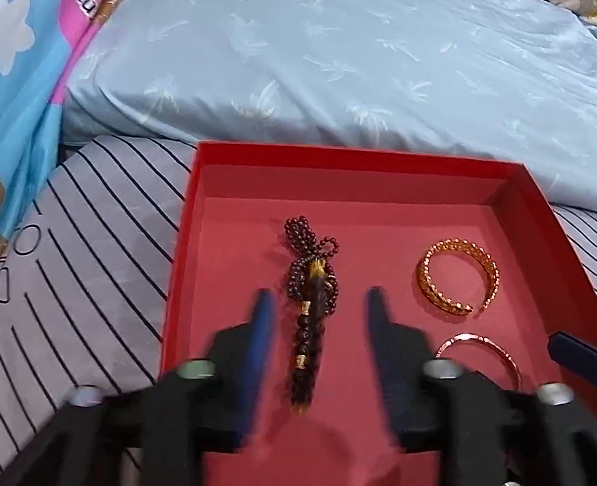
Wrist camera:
Between the point at x=238, y=296 and the point at x=357, y=227, the one more in the foreground is the point at x=238, y=296.
The direct distance between the point at x=519, y=269 and the point at x=574, y=215 works out to 0.114m.
Measured point to point, the point at x=238, y=296 and the point at x=18, y=317 are 0.141m apart.
From the viewpoint of this photo, the point at x=457, y=334 is 0.214m away.
From the viewpoint of this photo, the point at x=519, y=269 is 0.247m away.
The camera sees the point at x=18, y=317 at a depth of 0.182m.
In this image, the depth of the point at x=398, y=423 is roughly 0.072m.
